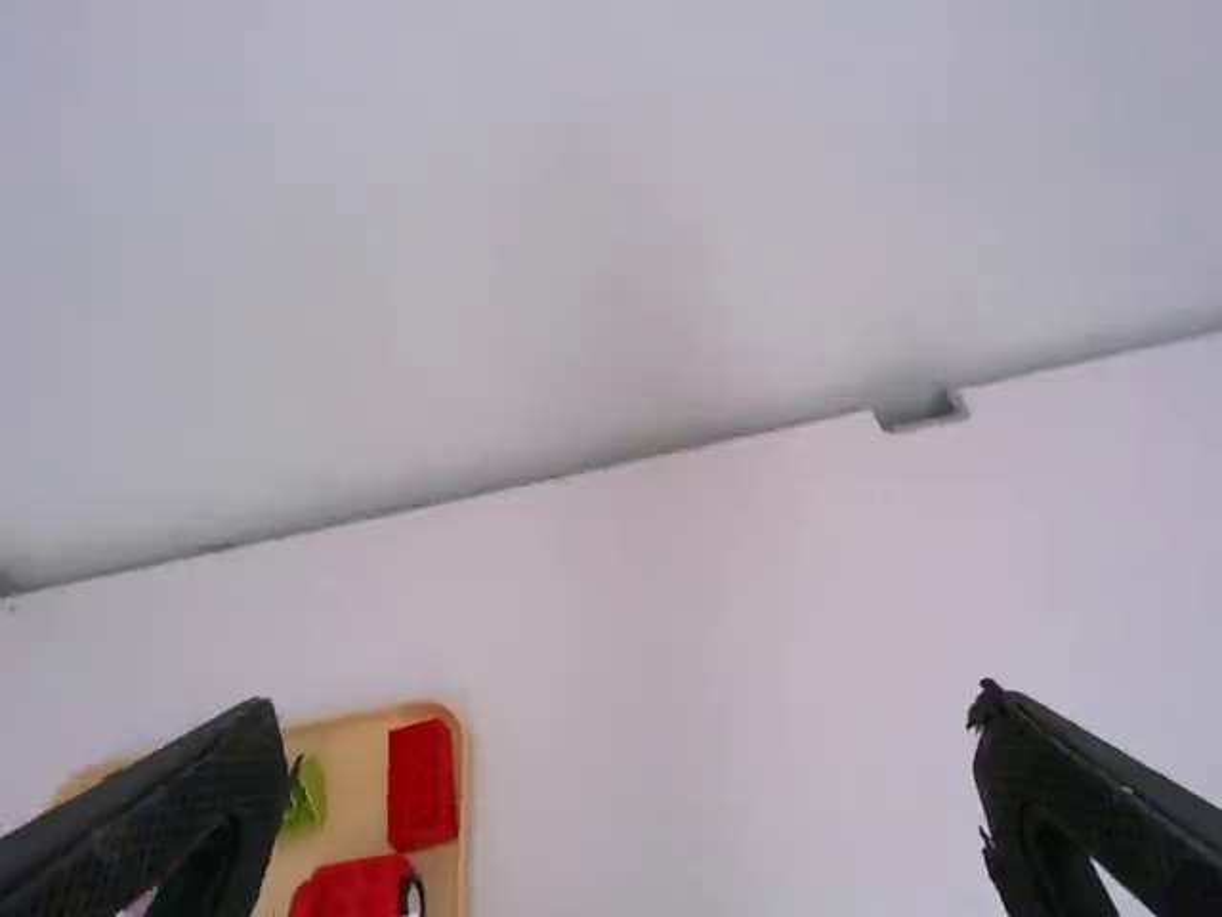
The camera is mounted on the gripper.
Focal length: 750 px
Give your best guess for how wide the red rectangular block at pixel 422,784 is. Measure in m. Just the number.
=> 0.037
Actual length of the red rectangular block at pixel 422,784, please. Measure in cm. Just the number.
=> 6.7
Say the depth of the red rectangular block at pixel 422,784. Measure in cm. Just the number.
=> 40.6
